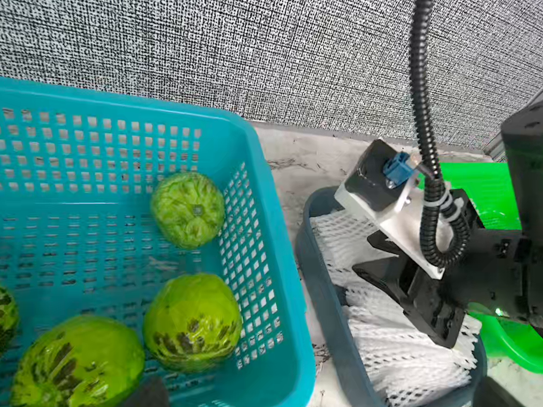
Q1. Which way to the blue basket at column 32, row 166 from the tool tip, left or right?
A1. left

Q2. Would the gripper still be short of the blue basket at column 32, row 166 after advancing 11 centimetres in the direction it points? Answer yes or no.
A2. yes

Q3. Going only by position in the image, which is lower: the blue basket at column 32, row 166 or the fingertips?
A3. the fingertips

